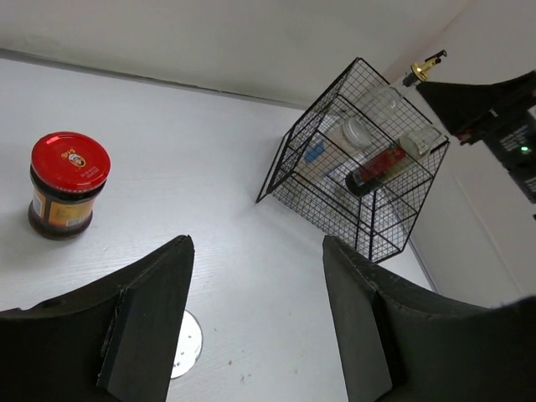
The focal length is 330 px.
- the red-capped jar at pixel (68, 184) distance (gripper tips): 236 millimetres
